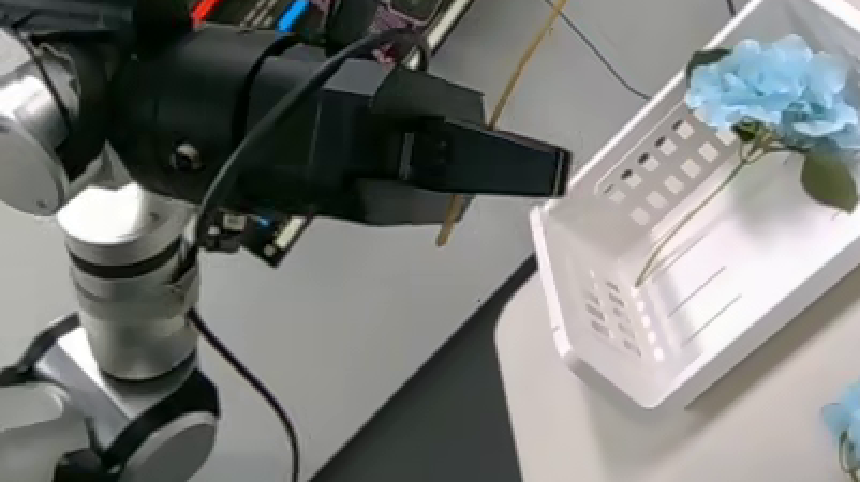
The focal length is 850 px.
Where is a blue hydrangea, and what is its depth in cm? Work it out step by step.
Pixel: (803, 95)
Edges: (689, 87), (843, 95)
Size in the image = sqrt((843 - 689)^2 + (95 - 87)^2) = 154 px
Real size ≈ 13.6 cm
Depth = focal length * real size / size in the image = 850 * 13.6 / 154 = 75.1 cm
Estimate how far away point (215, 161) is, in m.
0.362
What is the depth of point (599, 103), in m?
2.491
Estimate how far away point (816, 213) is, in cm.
74.0
